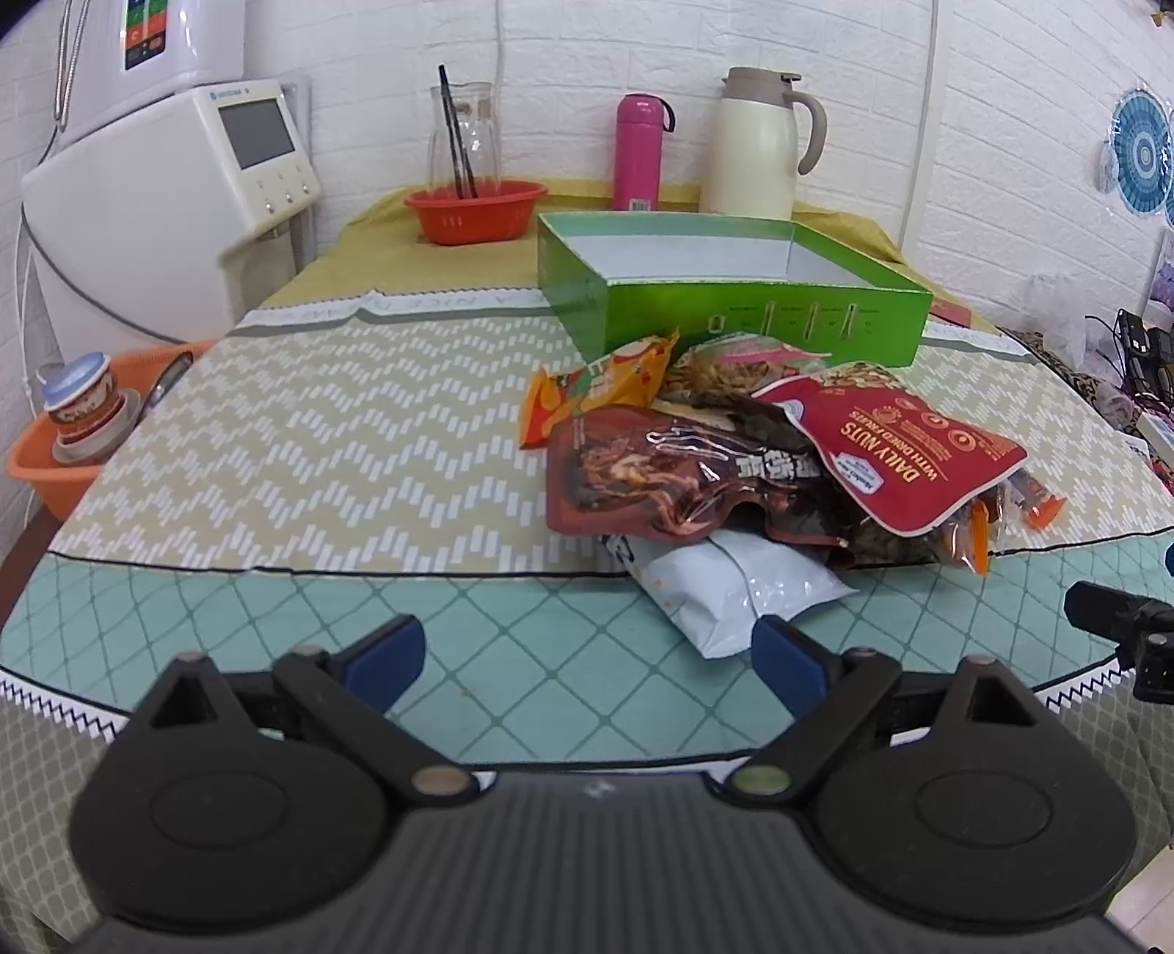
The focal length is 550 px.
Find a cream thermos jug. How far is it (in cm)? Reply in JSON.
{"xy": [764, 140], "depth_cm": 58.3}
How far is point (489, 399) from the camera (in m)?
0.323
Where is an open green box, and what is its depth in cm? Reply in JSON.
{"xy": [734, 309], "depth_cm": 32.5}
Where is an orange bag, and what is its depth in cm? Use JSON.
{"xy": [595, 390], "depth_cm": 28.8}
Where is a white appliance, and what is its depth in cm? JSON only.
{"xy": [177, 199], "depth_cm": 43.7}
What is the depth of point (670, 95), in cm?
63.2
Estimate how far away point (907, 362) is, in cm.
40.2
